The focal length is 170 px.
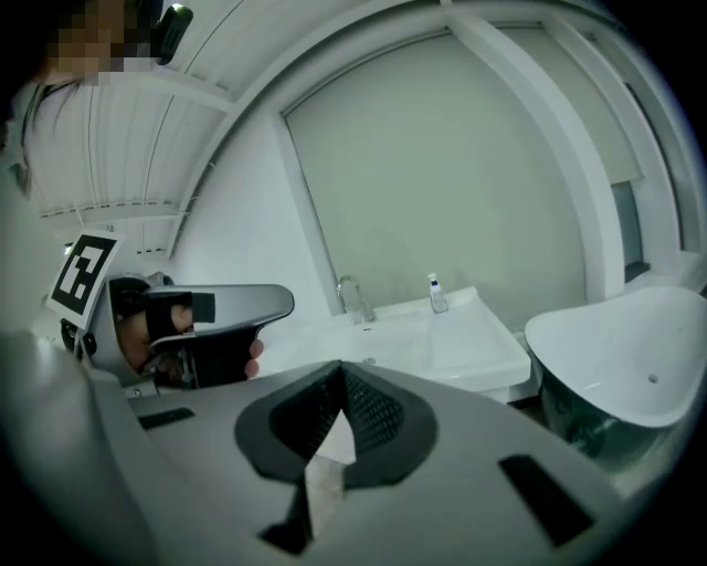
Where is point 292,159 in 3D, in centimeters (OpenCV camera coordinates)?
(-38.7, -85.3, 96.6)

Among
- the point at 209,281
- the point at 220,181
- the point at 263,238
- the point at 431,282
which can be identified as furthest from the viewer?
the point at 209,281

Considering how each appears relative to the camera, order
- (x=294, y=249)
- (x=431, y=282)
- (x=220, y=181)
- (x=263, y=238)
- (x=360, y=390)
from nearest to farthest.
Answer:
1. (x=360, y=390)
2. (x=431, y=282)
3. (x=294, y=249)
4. (x=263, y=238)
5. (x=220, y=181)

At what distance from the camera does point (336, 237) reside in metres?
1.010

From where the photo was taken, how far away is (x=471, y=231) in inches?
26.85

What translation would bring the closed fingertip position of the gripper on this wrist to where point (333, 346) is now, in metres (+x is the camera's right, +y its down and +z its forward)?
(-0.065, 0.244, 0.646)

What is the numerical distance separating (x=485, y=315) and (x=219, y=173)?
225.7 centimetres

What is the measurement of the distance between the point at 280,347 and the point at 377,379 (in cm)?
81.2

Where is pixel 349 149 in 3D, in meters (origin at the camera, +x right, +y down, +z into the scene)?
(0.008, -0.804, 0.848)

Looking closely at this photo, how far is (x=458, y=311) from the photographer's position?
1.852ft

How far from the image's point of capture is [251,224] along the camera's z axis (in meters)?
1.127

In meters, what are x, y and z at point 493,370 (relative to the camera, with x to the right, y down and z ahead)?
(0.267, 0.161, 0.229)

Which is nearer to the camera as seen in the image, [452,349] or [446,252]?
[452,349]

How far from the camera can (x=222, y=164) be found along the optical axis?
119.9cm

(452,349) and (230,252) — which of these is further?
(230,252)

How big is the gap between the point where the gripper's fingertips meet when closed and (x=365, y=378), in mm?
30

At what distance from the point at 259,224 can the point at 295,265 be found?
453 millimetres

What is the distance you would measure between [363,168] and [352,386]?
1.044 m

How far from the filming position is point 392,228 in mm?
851

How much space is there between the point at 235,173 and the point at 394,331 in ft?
5.553

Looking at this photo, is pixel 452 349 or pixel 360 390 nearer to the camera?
pixel 360 390

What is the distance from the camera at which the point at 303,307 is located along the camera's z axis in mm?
1052

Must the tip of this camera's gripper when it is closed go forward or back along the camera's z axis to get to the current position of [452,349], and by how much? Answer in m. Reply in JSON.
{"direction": "forward", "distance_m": 0.246}

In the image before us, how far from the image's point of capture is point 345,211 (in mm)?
949

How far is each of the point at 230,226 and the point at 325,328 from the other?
4.121 feet

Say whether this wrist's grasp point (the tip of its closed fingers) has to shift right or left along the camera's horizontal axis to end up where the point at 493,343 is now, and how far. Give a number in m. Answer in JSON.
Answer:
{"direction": "right", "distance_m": 0.342}

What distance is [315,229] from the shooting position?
1.012m
